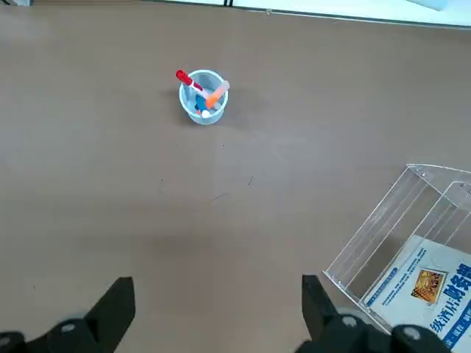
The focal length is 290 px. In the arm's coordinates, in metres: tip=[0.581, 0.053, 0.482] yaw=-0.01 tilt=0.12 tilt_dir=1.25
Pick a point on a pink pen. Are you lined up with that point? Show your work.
Pink pen: at (182, 76)
Spot straight below the gripper: (226, 201)
Error right in the picture ≈ -0.073 m
Error up in the picture ≈ 0.230 m
Picture right, in the arm's axes = (cos(yaw), sin(yaw)) = (cos(-0.01), sin(-0.01)) = (1.000, -0.010)
Picture up, in the arm's axes = (-sin(yaw), cos(yaw)) = (0.010, 1.000)
Move = error right × picture right + error up × picture up = -0.073 × (1.000, -0.010) + 0.230 × (0.010, 1.000) = (-0.071, 0.231) m
Target = tip + move = (0.581, 0.053) + (-0.071, 0.231) = (0.510, 0.284) m
Distance to move = √((-0.071)² + 0.231²) = 0.242 m
Lined up (within 0.02 m)? 0.242 ≥ 0.02, so no
